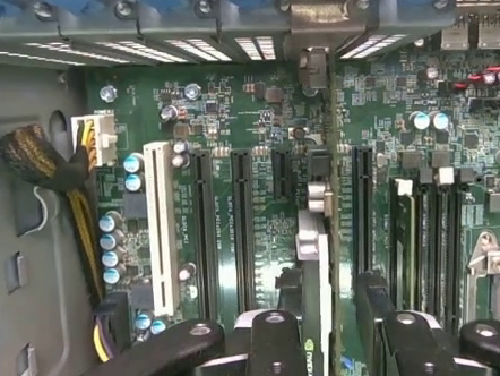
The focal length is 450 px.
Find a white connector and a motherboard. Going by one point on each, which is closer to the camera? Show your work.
White connector: at (156, 153), depth ≈ 21.4 cm
Motherboard: at (471, 194), depth ≈ 23.7 cm
Comparison: 21.4 < 23.7
Answer: white connector
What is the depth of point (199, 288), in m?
0.23
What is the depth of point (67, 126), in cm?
21.6
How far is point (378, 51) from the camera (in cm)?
18.9
